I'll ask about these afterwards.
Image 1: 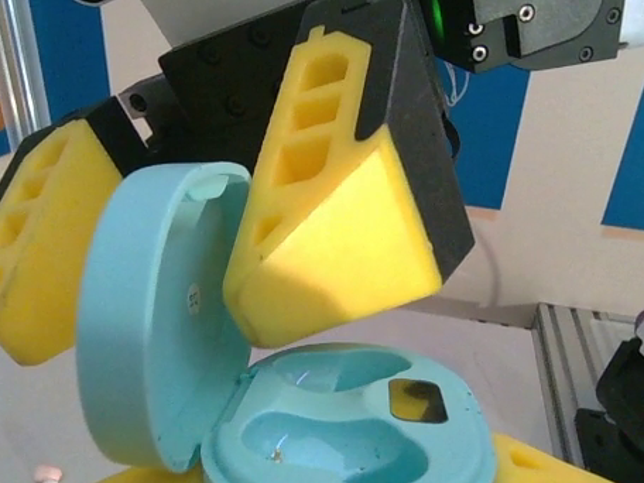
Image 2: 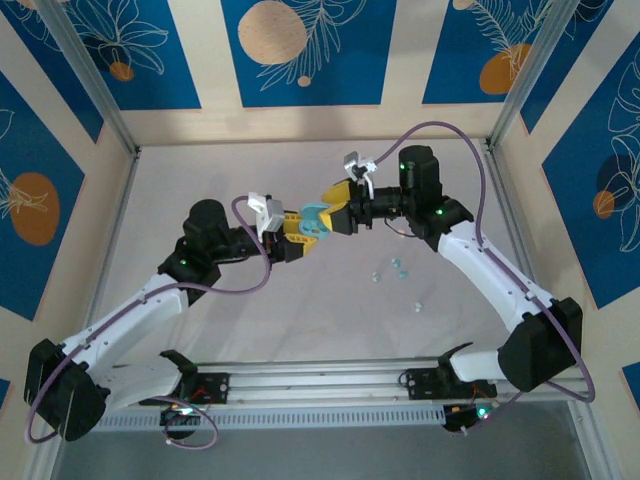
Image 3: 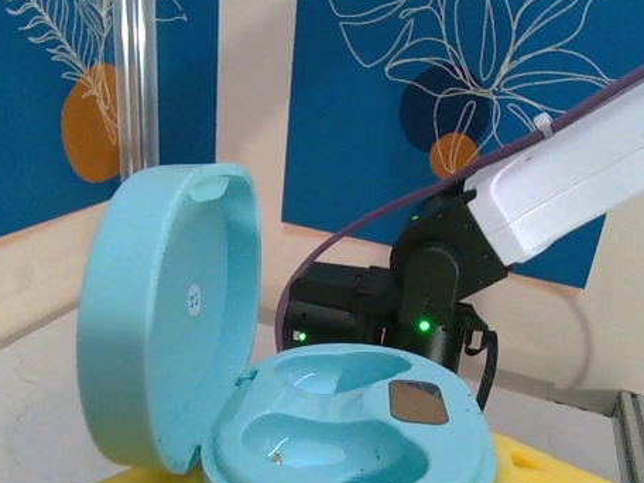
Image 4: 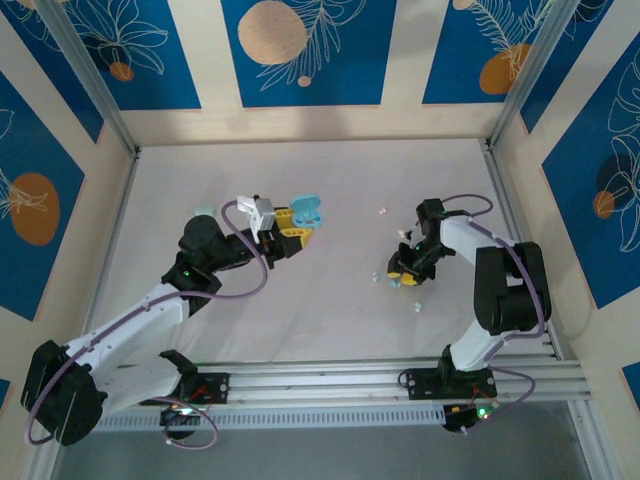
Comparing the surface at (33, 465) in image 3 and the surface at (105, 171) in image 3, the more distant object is the surface at (105, 171) in image 3.
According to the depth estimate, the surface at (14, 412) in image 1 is 52.4 centimeters from the camera.
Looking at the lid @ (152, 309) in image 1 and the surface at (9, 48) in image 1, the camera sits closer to the lid @ (152, 309) in image 1.
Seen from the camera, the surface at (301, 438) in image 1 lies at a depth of 8.2 centimeters.
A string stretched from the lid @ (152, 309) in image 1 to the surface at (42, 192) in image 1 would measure 8.6 centimeters.
